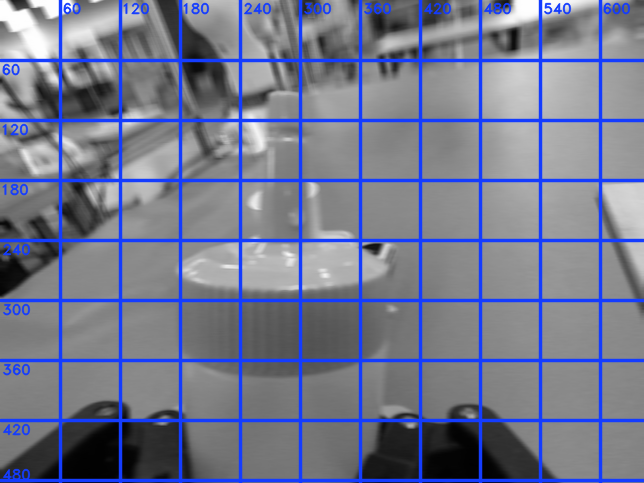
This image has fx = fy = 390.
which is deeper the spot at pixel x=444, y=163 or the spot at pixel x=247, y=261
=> spot at pixel x=444, y=163
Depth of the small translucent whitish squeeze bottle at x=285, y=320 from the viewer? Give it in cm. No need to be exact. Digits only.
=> 8
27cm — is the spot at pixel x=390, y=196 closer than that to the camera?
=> Nope
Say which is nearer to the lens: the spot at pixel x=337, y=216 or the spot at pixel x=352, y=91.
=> spot at pixel x=337, y=216
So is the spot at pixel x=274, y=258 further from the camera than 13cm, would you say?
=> Nope
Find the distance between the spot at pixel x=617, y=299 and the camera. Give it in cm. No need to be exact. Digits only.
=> 36
